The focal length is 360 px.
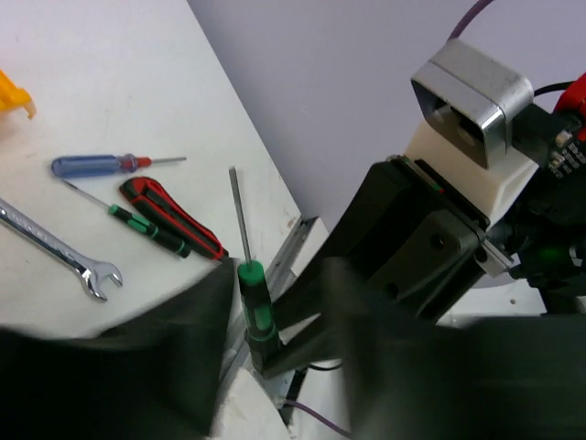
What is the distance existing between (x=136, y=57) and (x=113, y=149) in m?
0.150

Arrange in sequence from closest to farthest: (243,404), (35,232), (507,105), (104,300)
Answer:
(507,105) < (35,232) < (104,300) < (243,404)

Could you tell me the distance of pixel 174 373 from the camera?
7.8 cm

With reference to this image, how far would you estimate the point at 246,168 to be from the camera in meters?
0.592

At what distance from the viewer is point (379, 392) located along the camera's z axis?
0.062m

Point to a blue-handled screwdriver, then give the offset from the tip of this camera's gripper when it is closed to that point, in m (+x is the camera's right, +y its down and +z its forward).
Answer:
(100, 165), offset (-0.181, -0.073, 0.190)

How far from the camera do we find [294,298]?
0.615ft

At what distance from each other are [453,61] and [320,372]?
55.1cm

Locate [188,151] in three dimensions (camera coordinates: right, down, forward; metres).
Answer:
(-0.144, -0.097, 0.477)

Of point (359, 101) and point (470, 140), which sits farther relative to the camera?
point (359, 101)

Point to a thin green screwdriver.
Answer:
(146, 225)

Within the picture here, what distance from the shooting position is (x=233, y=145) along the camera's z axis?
1.892 feet

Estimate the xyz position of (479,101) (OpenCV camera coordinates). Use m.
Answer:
(0.066, -0.044, 0.127)

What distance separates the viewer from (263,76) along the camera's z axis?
0.652 meters

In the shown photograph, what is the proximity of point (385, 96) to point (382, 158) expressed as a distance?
11.0 centimetres

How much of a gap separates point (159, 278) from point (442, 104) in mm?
329

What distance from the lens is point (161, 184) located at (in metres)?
0.419

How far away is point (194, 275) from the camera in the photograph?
0.424 m

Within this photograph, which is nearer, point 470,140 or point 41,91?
point 470,140
